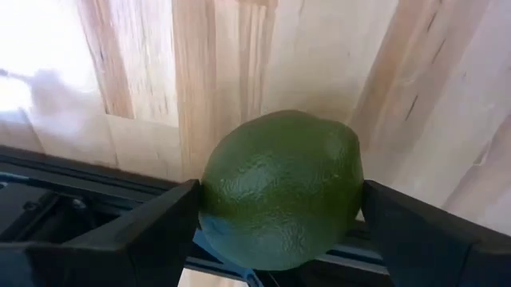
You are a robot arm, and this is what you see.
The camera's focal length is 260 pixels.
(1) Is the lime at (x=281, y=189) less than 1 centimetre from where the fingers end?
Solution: No
